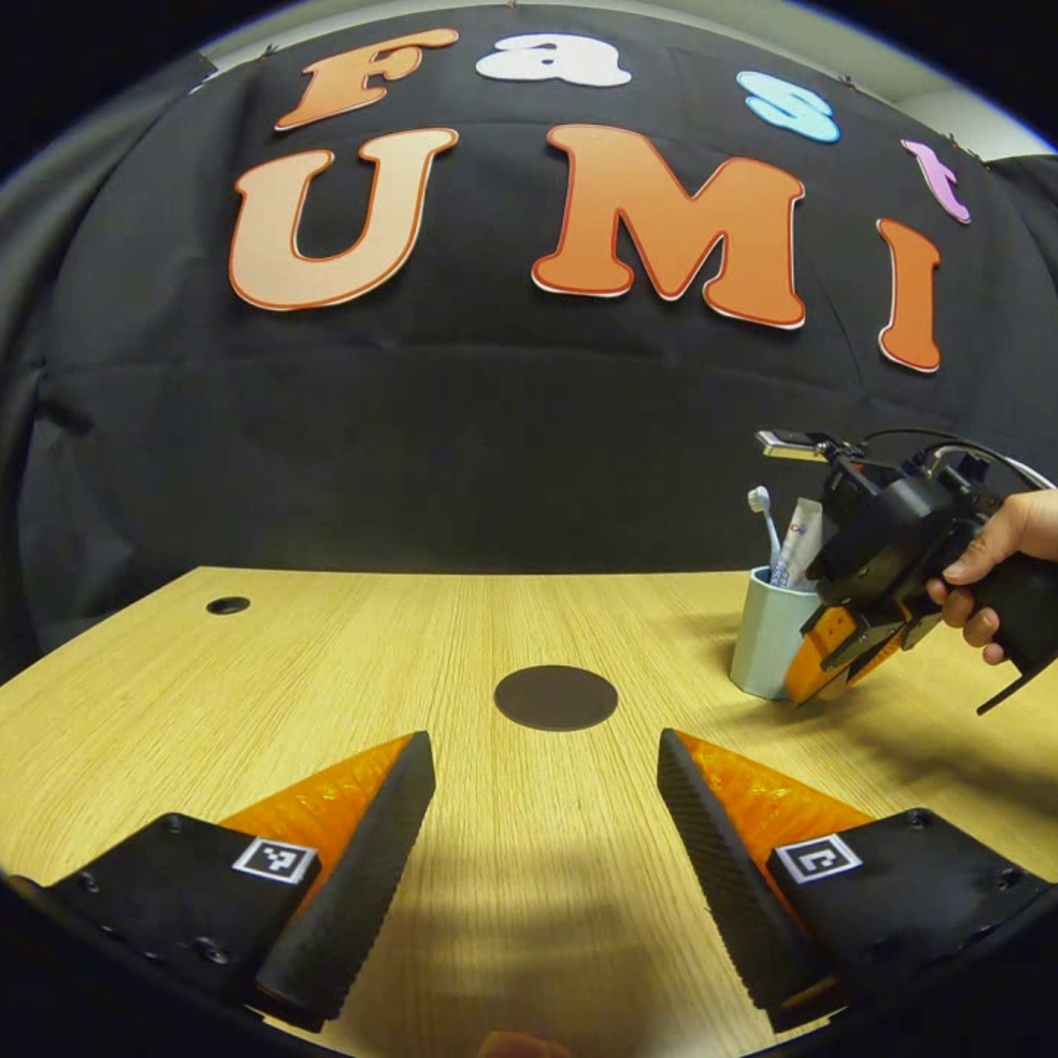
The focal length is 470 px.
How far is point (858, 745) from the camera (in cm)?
27.5
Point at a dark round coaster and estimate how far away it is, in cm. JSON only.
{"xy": [550, 695], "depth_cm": 36.3}
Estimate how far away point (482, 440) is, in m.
0.560
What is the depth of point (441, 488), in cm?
57.9
